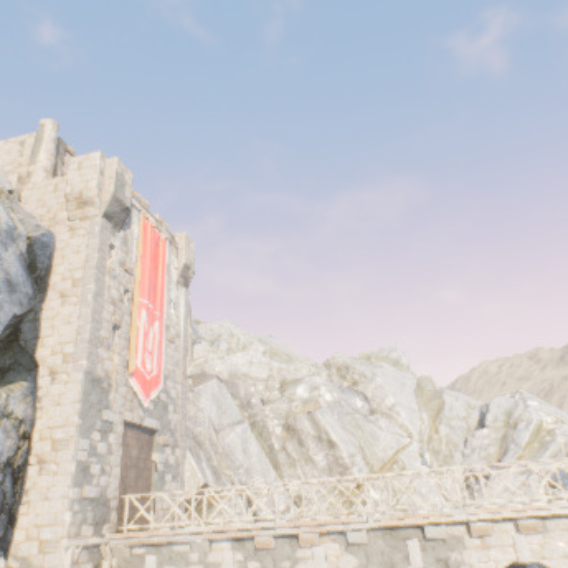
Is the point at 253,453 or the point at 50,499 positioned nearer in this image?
the point at 50,499

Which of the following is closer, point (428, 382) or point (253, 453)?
point (253, 453)

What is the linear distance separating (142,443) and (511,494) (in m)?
22.0

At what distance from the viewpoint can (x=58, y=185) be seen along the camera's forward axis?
23075mm

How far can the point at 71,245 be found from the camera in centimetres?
2164

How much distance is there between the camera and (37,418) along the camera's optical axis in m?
19.1

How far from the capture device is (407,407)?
3916 centimetres

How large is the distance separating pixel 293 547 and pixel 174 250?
1617 centimetres

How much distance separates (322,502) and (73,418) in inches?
740

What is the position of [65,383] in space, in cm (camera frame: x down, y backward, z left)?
(352, -1937, 792)

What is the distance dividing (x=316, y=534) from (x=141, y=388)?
30.8 ft

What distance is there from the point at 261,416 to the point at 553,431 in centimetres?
1942

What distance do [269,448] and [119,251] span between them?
17.6m

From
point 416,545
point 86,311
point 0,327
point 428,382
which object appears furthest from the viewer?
point 428,382

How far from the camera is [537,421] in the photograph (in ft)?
121

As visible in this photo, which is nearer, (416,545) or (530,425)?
(416,545)

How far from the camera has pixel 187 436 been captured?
29602mm

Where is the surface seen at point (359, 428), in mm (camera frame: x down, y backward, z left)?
(9431, -36463, -4938)

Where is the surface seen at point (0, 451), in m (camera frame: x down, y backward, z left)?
(5.00, -16.45, 8.61)

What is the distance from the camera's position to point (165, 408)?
999 inches

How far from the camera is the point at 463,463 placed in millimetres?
36776

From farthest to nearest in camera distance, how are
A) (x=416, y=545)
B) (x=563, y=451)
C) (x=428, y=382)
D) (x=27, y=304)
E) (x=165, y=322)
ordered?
(x=428, y=382) → (x=563, y=451) → (x=165, y=322) → (x=27, y=304) → (x=416, y=545)

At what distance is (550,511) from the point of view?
53.9 feet
